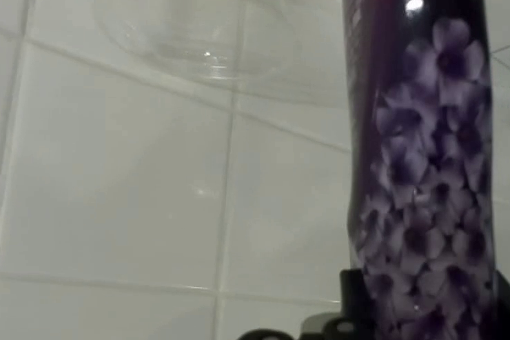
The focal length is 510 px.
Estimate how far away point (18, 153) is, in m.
0.233
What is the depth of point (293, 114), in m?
0.334
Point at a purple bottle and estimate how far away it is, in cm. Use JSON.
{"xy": [419, 75], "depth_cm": 13.6}
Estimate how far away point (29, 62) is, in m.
0.238
